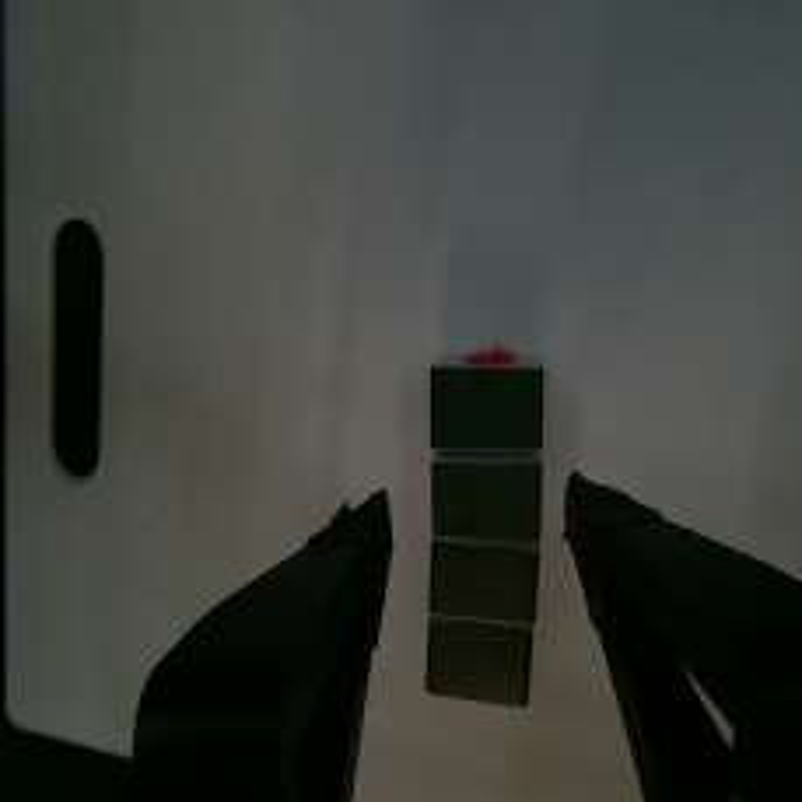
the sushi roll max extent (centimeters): 3.4
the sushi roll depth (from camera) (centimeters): 18.1
